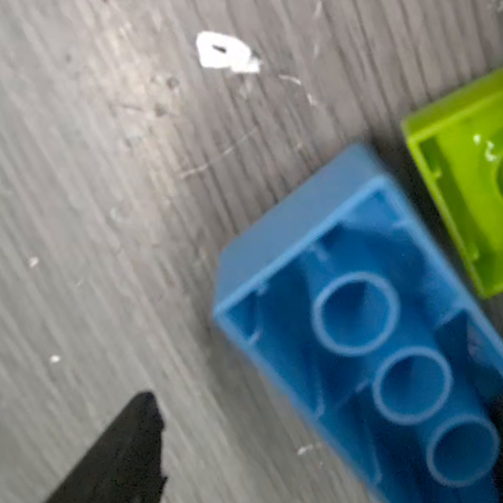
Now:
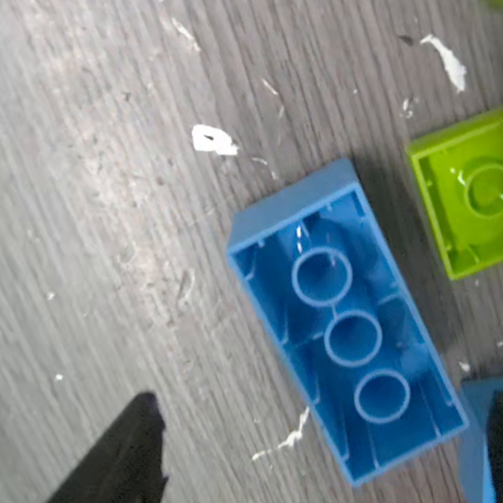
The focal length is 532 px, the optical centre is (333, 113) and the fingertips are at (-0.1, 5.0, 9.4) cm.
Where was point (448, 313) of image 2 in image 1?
out of view
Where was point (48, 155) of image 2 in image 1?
[9, 80]
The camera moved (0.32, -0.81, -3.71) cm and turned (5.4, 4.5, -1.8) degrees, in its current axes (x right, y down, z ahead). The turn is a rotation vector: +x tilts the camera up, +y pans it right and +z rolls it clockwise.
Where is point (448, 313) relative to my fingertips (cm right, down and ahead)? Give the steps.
Same point in image 1: out of view, so can't triangulate
Estimated depth ≈ 14.4 cm
Right of the camera ≈ 3.1 cm
Down from the camera ≈ 5.1 cm
From the fingertips = (right, down, depth) - fingertips = (3.1, 5.1, 14.4) - (-0.1, 5.0, 9.4) = (3.2, 0.1, 5.0) cm
Would closing now pinch that exact spot? no
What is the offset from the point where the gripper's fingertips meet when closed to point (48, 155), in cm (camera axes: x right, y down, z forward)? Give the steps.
Same point in image 1: (9, 80)
Lens distortion: small
Without the rotation = (9, 80) rotated by (-5.4, -4.5, 1.8) degrees = (-50, 118)
Parallax in x = -50 - 48 = -98 px
Pixels from centre = -50 - 333 = -383 px
Depth = (focal length * move right - pixels from centre * move ahead) / parallax = (532 * 0.32 - (-383) * (-3.71)) / (-98) = (170.24 - 1420.93) / (-98) = -1250.69 / (-98) = 12.8 cm
Right of the camera = (x - centre x) * depth / focal length = (48 - 333) * 12.8 / 532 = -6.9 cm
Down from the camera = (y - centre y) * depth / focal length = (155 - 113) * 12.8 / 532 = 1.0 cm
From the fingertips = (right, down, depth) - fingertips = (-6.9, 1.0, 12.8) - (-0.1, 5.0, 9.4) = (-6.8, -4.0, 3.4) cm
Would closing now pinch that exact spot? no
